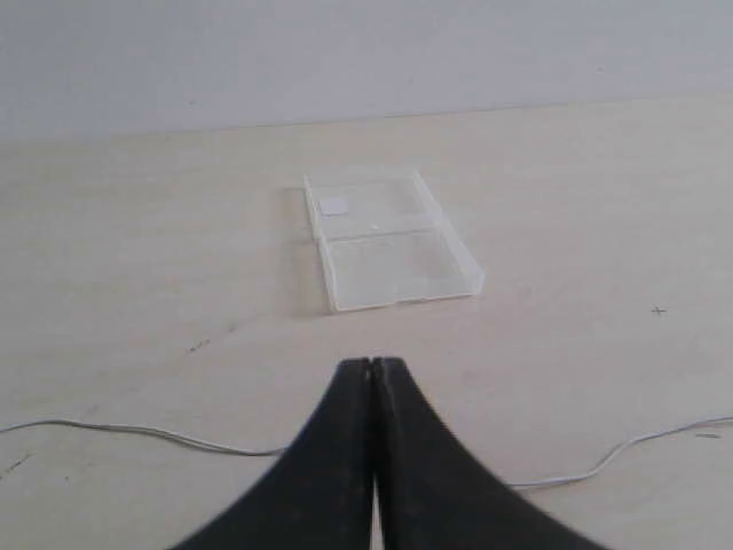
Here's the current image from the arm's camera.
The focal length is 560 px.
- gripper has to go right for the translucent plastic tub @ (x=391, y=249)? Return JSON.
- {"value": true}
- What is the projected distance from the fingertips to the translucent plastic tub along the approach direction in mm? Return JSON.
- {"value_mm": 329}
